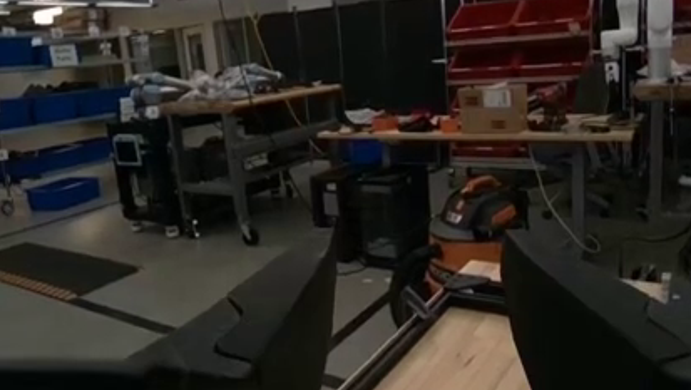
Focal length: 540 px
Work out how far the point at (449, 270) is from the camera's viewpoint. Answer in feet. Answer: 7.4
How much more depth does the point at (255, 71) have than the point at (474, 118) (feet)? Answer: 3.2
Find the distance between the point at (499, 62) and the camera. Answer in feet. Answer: 11.7
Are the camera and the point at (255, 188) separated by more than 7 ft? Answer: Yes
